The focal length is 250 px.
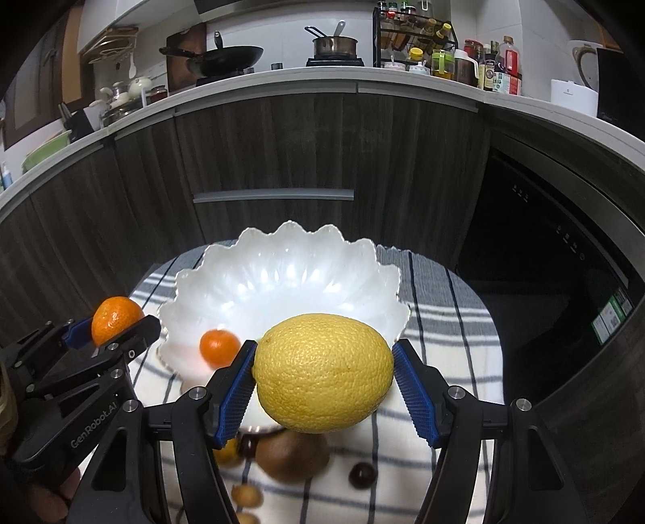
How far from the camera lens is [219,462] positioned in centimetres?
16.7

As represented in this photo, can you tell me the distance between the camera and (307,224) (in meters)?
0.831

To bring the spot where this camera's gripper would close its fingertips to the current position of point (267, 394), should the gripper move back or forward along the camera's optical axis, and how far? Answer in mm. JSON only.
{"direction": "back", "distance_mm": 42}

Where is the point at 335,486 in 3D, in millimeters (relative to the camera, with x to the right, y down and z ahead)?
(8, 191, 167)

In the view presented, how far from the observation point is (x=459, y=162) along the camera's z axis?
61.7cm

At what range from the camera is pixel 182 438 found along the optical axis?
51mm

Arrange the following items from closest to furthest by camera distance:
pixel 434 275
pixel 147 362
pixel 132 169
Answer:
pixel 147 362 → pixel 434 275 → pixel 132 169

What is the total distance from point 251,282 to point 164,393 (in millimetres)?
198

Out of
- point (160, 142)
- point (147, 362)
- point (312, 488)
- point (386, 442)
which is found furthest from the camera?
point (160, 142)

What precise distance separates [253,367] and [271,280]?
26.3cm

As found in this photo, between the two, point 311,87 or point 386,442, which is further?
point 311,87

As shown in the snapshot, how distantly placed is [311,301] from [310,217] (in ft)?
1.734

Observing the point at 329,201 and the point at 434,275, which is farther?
the point at 329,201

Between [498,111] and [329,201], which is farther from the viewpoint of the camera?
[329,201]

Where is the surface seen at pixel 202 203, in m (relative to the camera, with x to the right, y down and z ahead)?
(-0.450, -0.269, 0.799)

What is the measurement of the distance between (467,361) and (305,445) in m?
0.214

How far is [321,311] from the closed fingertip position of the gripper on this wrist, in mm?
195

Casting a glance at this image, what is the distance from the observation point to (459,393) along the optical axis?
0.070 m

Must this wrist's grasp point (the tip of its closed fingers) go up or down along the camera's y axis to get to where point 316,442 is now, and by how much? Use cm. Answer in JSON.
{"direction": "down", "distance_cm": 9.6}

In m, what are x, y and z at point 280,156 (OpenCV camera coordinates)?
(-0.139, -0.364, 0.680)

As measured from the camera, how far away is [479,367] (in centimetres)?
25.0

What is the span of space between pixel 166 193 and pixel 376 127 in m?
0.779

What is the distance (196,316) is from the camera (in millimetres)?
285

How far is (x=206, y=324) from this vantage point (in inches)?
11.40

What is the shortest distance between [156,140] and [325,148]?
608mm

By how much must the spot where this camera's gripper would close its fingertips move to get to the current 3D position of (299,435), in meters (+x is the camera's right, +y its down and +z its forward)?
(-0.022, 0.089, 0.039)

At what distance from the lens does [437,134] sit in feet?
1.882
